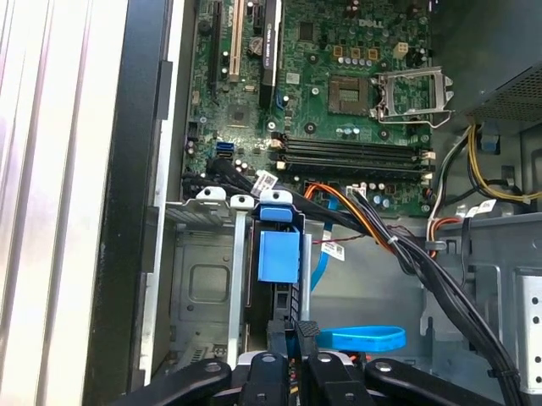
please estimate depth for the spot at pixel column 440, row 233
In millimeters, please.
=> 304 mm
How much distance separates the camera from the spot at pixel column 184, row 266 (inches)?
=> 12.6 in
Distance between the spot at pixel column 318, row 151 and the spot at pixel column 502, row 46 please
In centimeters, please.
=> 16.6 cm
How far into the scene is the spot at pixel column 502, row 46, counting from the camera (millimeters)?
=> 259 mm
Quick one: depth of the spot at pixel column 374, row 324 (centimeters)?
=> 33.1 cm
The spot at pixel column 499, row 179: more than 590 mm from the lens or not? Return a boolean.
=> false
